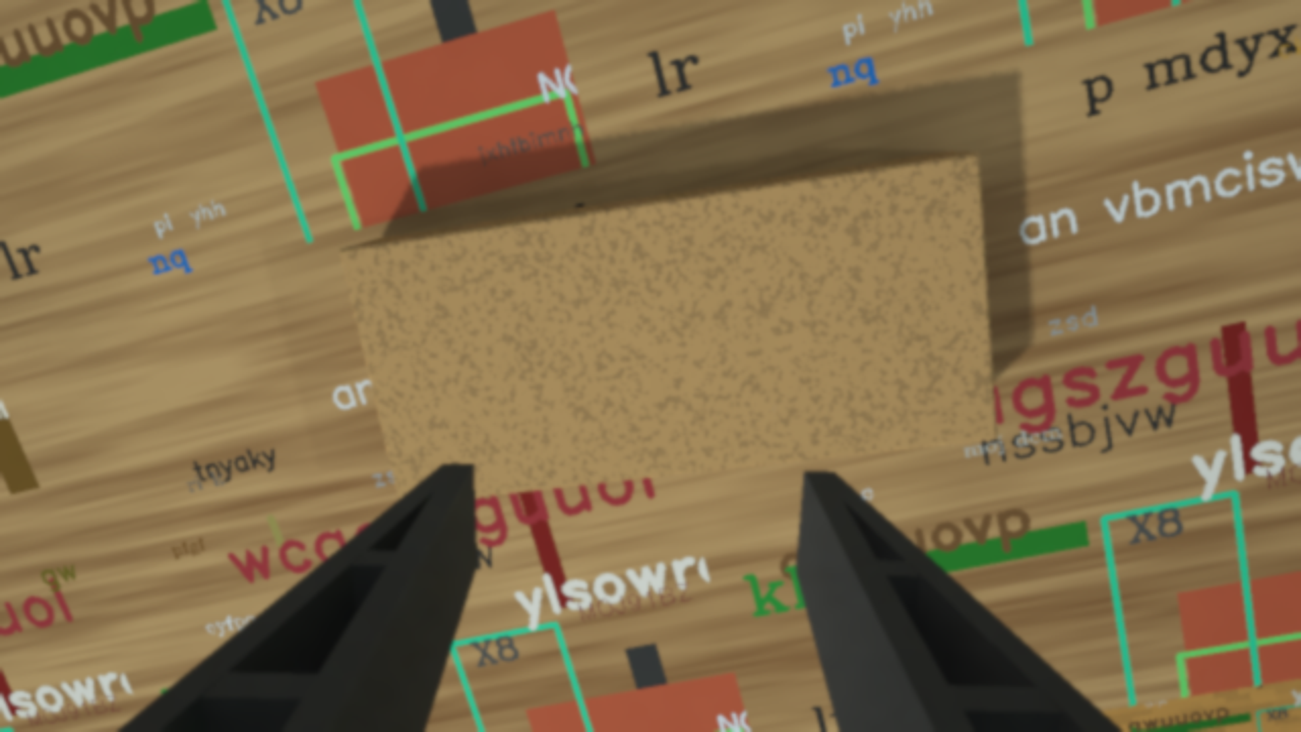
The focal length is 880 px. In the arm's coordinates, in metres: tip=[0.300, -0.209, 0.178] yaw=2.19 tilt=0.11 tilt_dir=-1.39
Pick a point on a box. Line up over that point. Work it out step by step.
Box: pixel (686, 330)
Going straight down, the gripper lands at: (685, 329)
Gap right in the picture ≈ 0.000 m
Gap up in the picture ≈ 0.000 m
Picture right, in the arm's axes = (cos(yaw), sin(yaw)) = (cos(2.19), sin(2.19)) = (-0.580, 0.814)
Picture up, in the arm's axes = (-sin(yaw), cos(yaw)) = (-0.814, -0.580)
Move = gap right × picture right + gap up × picture up = 0.000 × (-0.580, 0.814) + 0.000 × (-0.814, -0.580) = (0.000, 0.000) m
Target = tip + move = (0.300, -0.209) + (0.000, 0.000) = (0.300, -0.209) m
Distance to move = √(0.000² + 0.000²) = 0.000 m
Lined up already (within 0.02 m)? 0.000 < 0.02, so yes
